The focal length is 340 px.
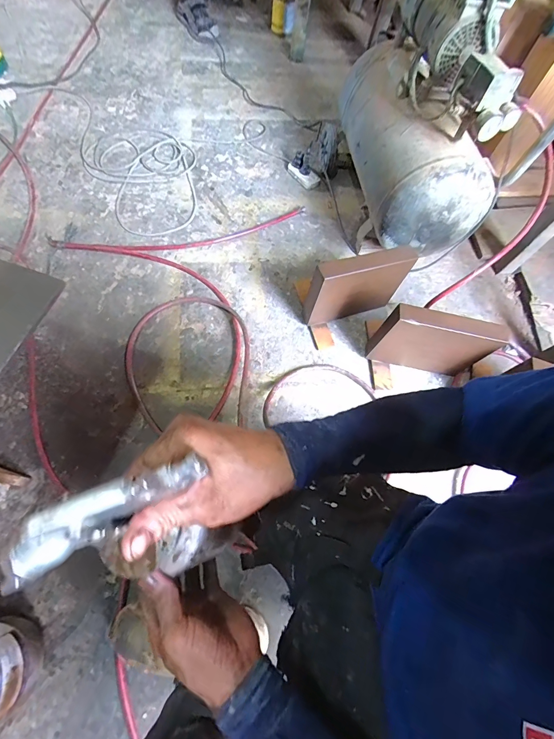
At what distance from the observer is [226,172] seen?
1153 mm

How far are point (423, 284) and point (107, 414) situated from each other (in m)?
0.945

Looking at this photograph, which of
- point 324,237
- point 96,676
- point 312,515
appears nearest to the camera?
point 312,515

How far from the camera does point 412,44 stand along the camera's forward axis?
84.8 centimetres

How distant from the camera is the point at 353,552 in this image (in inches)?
17.27

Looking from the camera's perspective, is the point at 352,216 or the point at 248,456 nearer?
the point at 248,456

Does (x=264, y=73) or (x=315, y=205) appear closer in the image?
(x=315, y=205)

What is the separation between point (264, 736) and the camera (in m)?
0.274

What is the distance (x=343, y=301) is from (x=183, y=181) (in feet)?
2.285

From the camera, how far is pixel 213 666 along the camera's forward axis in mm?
292

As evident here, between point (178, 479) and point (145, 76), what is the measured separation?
5.671 ft

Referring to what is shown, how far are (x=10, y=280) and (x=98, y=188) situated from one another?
81.3cm

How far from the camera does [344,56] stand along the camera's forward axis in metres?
1.449

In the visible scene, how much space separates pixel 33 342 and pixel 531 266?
4.748ft

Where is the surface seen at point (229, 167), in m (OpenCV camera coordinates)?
(-0.159, -0.684, 1.165)

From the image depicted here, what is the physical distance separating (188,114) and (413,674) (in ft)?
5.273

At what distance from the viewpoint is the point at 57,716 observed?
23.66 inches

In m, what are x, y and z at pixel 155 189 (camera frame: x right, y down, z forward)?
(-0.394, -0.580, 1.114)

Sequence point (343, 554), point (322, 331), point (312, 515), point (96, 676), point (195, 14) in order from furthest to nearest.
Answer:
point (195, 14) > point (322, 331) > point (96, 676) > point (312, 515) > point (343, 554)

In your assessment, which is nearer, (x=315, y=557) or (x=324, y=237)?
(x=315, y=557)

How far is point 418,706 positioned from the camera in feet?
0.968

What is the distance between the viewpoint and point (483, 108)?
0.680m

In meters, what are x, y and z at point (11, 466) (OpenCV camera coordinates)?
(-0.581, 0.212, 0.755)
